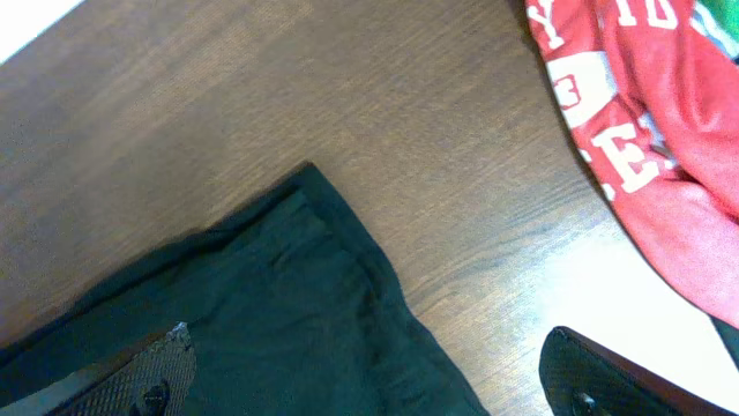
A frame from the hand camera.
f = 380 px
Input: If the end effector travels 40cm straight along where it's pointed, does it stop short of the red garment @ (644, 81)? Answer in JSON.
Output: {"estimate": false}
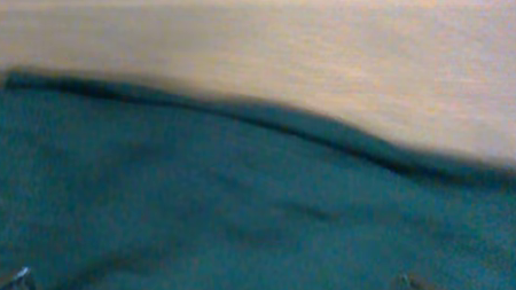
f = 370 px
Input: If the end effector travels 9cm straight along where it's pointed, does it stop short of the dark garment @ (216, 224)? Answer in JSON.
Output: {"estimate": true}
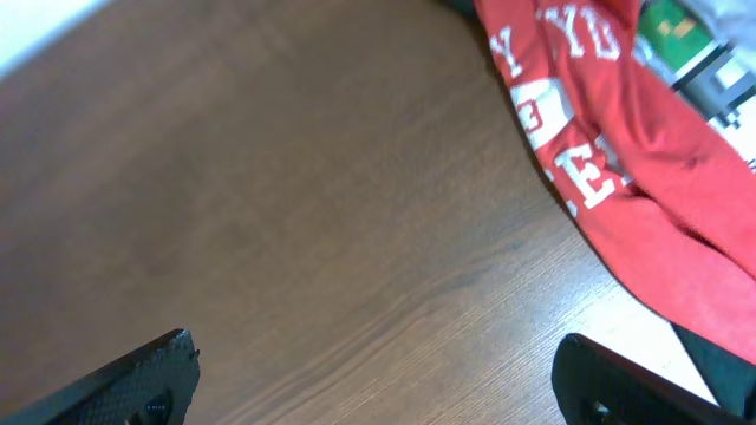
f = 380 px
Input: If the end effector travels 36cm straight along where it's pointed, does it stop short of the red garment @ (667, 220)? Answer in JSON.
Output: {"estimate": false}
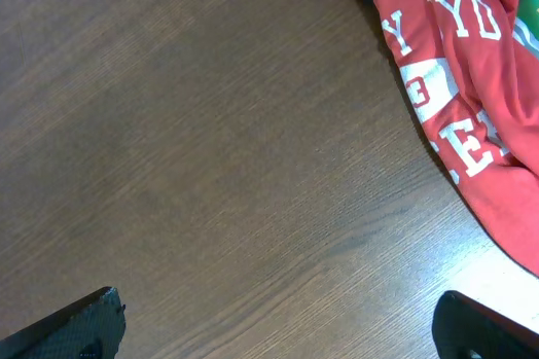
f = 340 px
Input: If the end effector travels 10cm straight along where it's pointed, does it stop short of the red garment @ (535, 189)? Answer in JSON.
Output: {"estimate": true}
